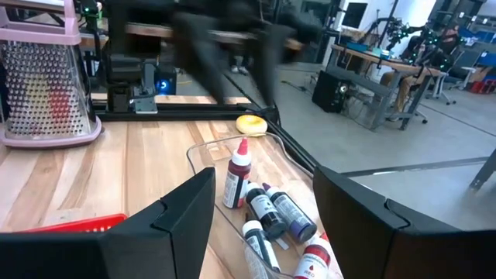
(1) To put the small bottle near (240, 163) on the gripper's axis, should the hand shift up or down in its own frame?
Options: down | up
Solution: down
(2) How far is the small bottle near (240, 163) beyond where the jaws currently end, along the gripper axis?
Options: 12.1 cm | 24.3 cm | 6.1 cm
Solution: 24.3 cm
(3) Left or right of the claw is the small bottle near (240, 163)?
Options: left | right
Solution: left
